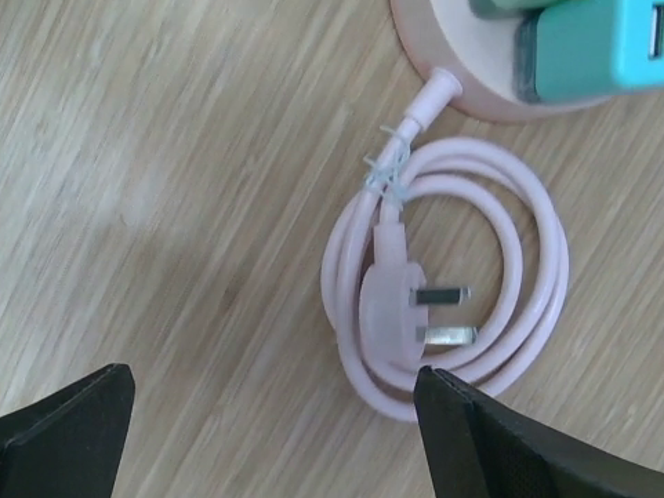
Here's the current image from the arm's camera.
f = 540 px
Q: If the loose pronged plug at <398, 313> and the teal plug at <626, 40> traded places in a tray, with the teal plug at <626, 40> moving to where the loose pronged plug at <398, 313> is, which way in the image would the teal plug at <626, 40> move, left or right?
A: Left
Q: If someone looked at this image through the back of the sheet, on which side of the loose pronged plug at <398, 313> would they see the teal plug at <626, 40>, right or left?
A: Left
